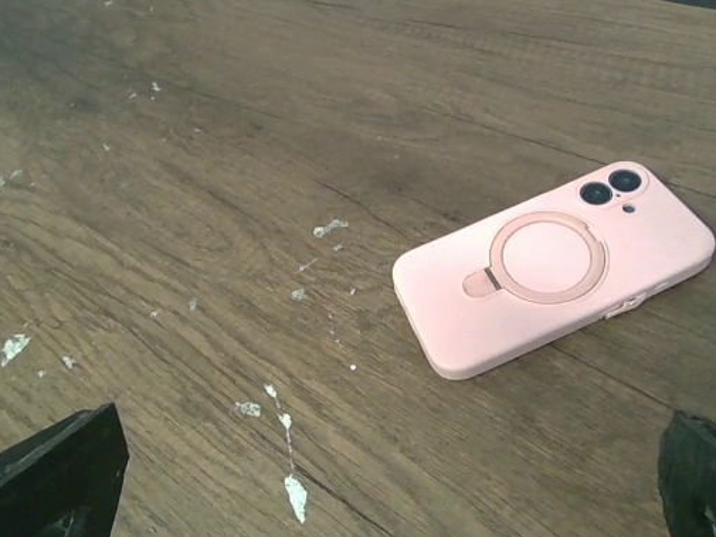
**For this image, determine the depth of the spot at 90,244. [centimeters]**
37.2 cm from the camera.

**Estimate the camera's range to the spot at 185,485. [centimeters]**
I'd say 26.6 cm.

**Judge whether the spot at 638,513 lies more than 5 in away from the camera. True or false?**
True

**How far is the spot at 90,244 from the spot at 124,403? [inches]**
Around 4.9 in, point to point.

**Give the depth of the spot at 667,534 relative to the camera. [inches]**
It's about 8.2 in away.

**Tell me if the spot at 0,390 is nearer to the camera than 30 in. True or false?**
True

